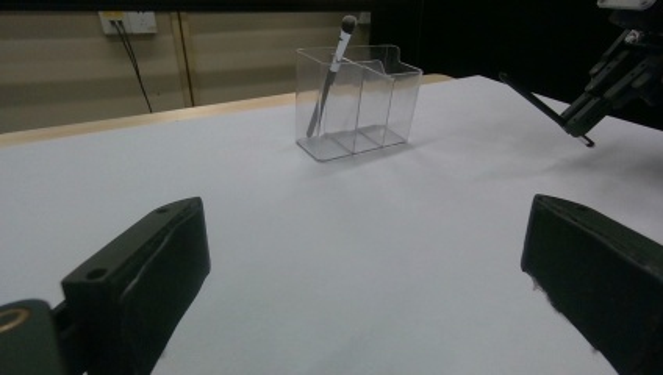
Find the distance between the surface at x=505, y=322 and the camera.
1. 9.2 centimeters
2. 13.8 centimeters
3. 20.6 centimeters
3

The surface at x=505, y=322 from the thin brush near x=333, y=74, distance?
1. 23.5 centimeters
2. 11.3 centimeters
1

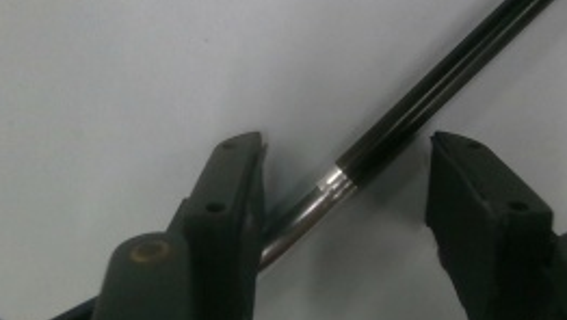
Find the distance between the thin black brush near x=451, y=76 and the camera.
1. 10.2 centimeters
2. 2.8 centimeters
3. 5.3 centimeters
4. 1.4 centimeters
1

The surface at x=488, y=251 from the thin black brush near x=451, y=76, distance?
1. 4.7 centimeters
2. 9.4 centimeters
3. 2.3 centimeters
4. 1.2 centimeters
1

